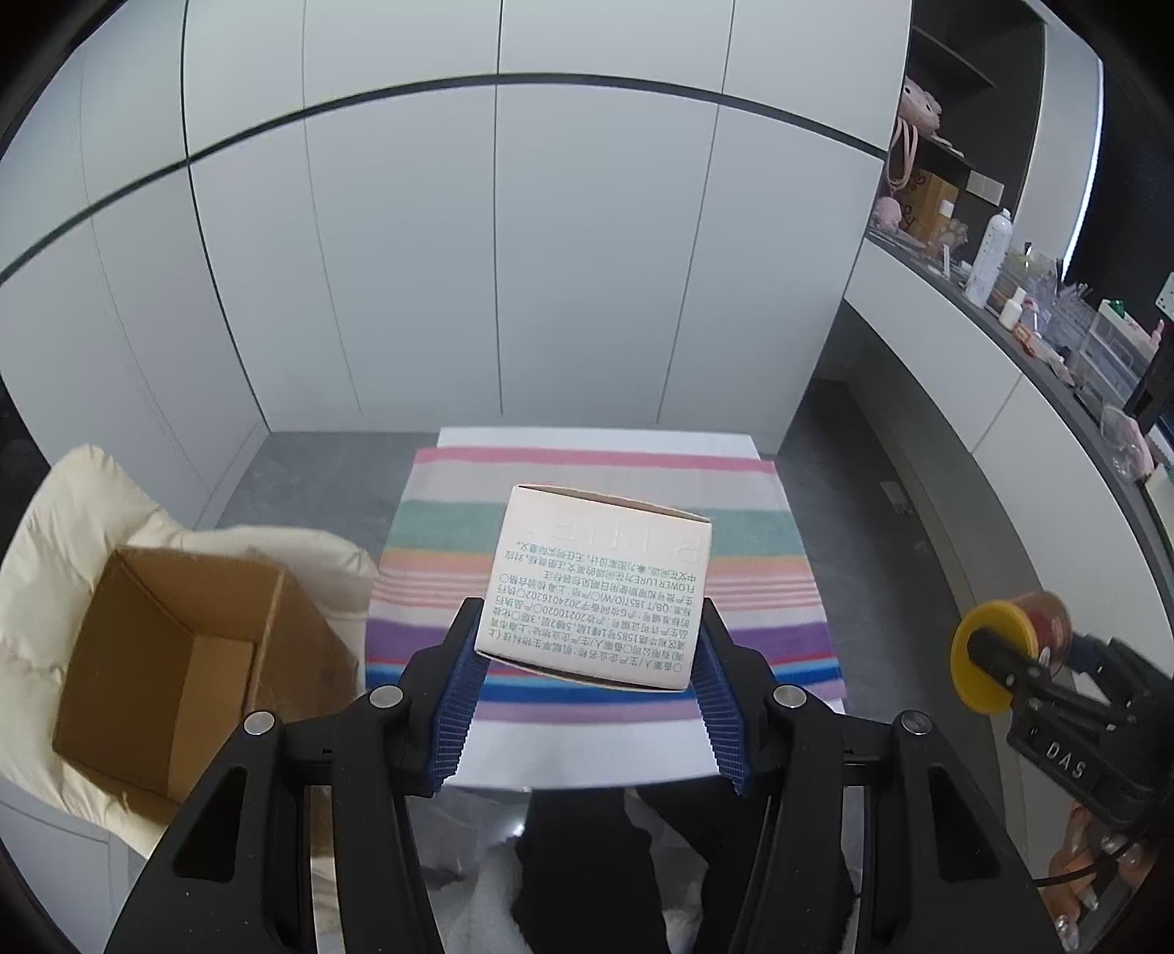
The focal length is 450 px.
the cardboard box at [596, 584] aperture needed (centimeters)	4.7
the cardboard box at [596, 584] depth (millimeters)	96
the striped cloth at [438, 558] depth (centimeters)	56.3
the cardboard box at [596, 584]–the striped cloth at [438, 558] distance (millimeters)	509
